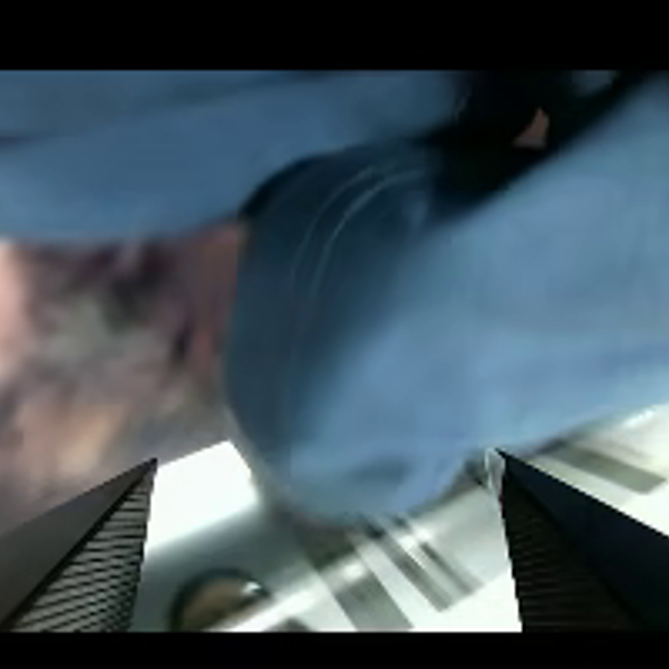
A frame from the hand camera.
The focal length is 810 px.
Q: How far is the spot at pixel (x=5, y=152) from where the picture was taken? (in cm) Roughly is fine. Answer in JSON.
A: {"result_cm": 16}
Q: Along the viewing direction, how far away is the spot at pixel (x=306, y=105)? (in cm) Roughly is fine. Answer in JSON.
A: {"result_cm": 19}
Q: Checking: how far is the spot at pixel (x=38, y=91) from the spot at pixel (x=620, y=500)? (in cm) Roughly is fine. Answer in JSON.
A: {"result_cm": 28}
Q: The spot at pixel (x=35, y=122) is how far from the camera? (in cm) Roughly is fine. Answer in JSON.
A: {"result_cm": 16}
Q: what depth is the spot at pixel (x=620, y=500) at
(in cm) Roughly is fine. Answer in JSON.
A: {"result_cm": 34}
Q: Taking 26 centimeters as the threshold, is the spot at pixel (x=38, y=91) beyond it from the camera? Answer in JSON.
A: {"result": false}
